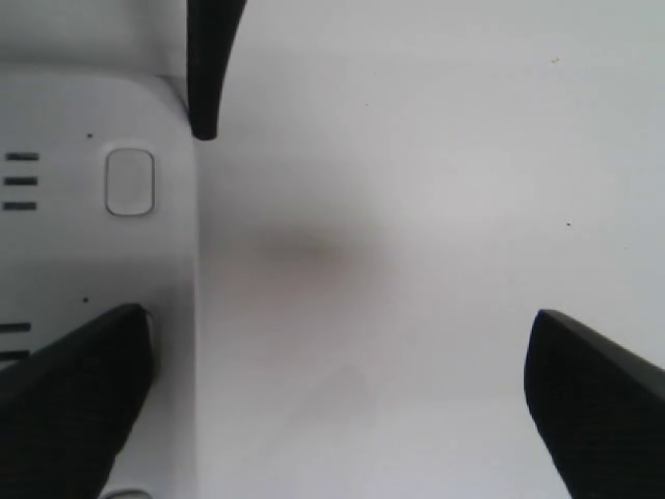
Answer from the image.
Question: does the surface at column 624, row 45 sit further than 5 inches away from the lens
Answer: Yes.

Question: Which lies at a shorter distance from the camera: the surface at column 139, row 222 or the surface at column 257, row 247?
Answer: The surface at column 139, row 222.

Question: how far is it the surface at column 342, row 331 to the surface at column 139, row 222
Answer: 2.8 inches.

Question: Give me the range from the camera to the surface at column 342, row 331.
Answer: 6.6 inches.

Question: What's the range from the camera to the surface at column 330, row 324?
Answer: 6.5 inches.

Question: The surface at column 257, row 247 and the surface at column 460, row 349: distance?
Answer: 3.0 inches.

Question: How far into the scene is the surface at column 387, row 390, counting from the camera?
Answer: 6.6 inches.

